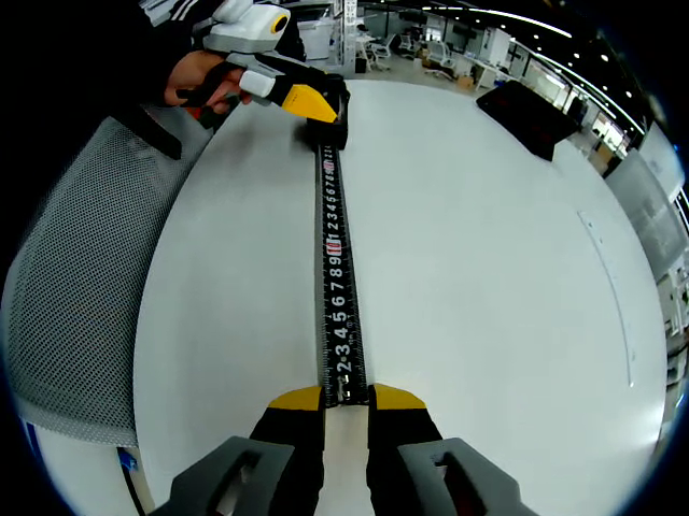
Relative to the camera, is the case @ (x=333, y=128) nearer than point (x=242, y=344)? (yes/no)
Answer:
No
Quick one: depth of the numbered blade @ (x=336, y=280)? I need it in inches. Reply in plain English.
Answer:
Depth: 5.7 inches.
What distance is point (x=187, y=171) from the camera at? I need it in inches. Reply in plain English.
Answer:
Roughly 9.7 inches from the viewpoint.
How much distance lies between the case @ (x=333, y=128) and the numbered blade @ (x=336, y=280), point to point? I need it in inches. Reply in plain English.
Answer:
My estimate is 6.9 inches.
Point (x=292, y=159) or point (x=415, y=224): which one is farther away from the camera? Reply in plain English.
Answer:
I'd go with point (x=292, y=159).
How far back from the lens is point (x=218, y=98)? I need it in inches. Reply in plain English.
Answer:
Roughly 6.5 inches from the viewpoint.
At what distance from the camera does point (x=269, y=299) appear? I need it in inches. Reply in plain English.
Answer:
6.0 inches from the camera.
